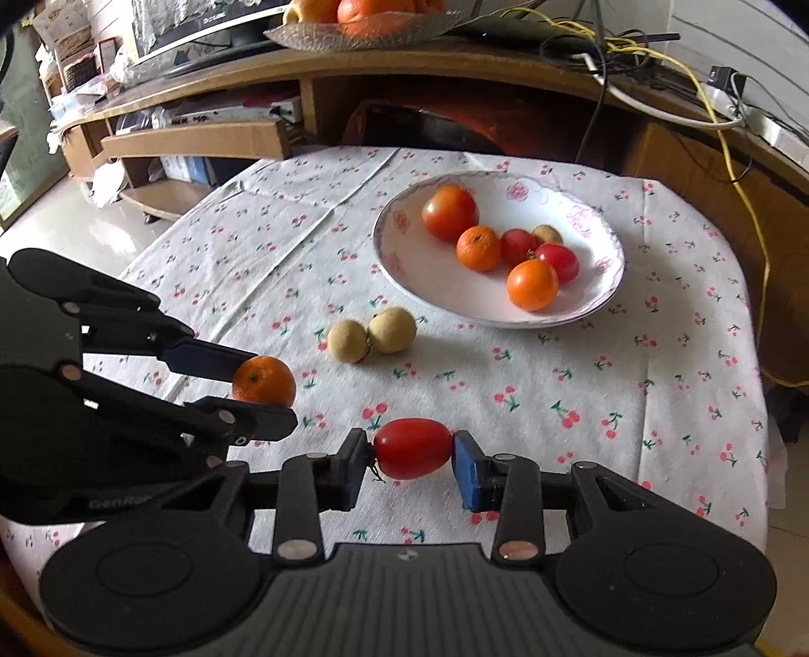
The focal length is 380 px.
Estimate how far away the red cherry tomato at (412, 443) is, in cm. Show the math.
Real size ≈ 2.3 cm
Endpoints: (410, 418), (416, 478)
Size in the image = √((416 - 410)² + (478 - 418)²) = 60 px
Distance from the camera = focal length · real size / size in the image = 380 · 2.3 / 60 = 14.6 cm
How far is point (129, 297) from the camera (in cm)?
13.9
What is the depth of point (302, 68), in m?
0.335
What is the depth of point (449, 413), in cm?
20.9
